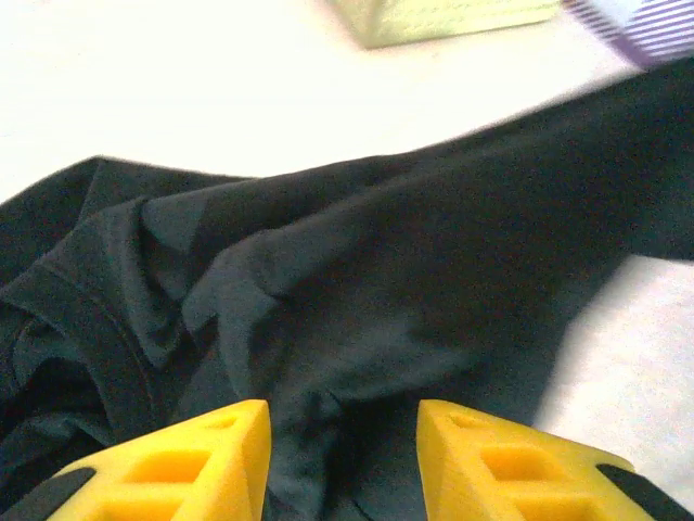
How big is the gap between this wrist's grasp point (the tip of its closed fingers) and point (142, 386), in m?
0.135

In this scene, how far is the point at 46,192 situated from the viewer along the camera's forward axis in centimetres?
26.2

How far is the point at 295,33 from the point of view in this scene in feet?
1.469

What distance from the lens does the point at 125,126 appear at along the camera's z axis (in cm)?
35.1

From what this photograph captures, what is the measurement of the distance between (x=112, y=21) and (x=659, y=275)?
1.834 feet

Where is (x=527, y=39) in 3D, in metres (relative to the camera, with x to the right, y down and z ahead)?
(0.227, -0.271, 0.513)

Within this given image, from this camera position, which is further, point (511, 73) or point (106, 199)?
point (511, 73)

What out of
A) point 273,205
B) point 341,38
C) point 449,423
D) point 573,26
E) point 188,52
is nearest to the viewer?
point 449,423

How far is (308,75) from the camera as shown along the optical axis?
0.417 m

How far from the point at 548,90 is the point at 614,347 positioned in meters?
0.296

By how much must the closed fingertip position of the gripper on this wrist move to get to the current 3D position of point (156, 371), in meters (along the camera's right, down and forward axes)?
(-0.085, 0.015, 0.102)

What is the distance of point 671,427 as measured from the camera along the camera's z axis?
0.294m

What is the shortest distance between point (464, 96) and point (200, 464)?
0.449 metres

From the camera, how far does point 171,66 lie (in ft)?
1.294

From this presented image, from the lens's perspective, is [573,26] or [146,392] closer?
[146,392]

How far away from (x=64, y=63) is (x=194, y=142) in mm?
148

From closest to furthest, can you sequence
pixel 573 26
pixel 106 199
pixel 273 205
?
1. pixel 273 205
2. pixel 106 199
3. pixel 573 26

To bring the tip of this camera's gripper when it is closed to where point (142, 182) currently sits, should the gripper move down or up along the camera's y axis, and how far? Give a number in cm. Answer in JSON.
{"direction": "up", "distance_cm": 8.6}

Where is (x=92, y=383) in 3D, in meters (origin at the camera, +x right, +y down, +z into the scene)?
(-0.118, 0.058, 0.201)

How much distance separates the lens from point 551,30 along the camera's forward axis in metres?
0.532

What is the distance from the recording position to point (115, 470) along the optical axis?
6.2cm

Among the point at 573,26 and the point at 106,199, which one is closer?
the point at 106,199

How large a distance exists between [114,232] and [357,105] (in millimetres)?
276

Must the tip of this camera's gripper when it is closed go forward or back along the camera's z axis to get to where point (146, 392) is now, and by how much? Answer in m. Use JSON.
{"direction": "forward", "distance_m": 0.098}

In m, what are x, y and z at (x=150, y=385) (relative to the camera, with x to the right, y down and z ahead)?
(-0.086, 0.056, 0.192)

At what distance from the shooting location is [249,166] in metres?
0.350

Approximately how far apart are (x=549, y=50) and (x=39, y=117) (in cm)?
54.1
